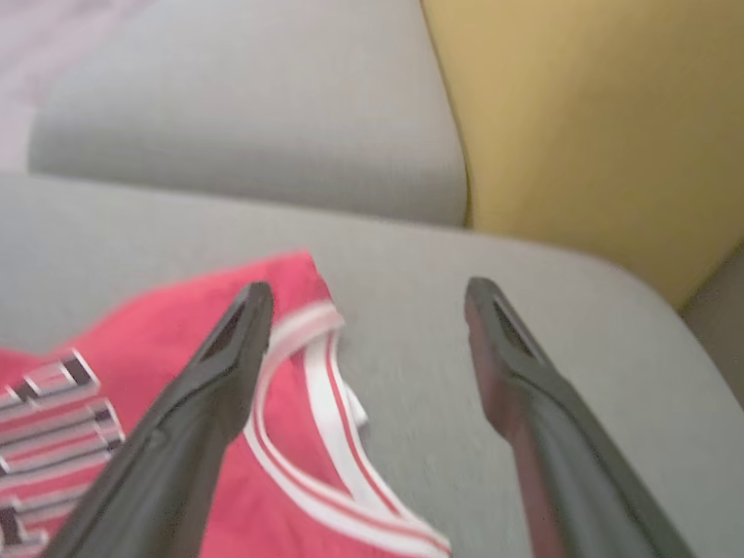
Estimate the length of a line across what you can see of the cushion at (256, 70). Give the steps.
True size: about 50.4 cm
Endpoints: (95, 50), (444, 95)
Size in the image = sqrt((444 - 95)^2 + (95 - 50)^2) = 352 px
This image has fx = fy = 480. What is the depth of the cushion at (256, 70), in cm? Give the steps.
Depth = focal length * true size / size in the image = 480 * 50.4 / 352 = 68.7 cm
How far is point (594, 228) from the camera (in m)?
0.566
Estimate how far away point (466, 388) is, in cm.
31.5
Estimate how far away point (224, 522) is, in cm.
21.4
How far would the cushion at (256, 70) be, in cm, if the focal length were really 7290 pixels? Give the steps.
Depth = focal length * true size / size in the image = 7290 * 50.4 / 352 = 1043.8 cm
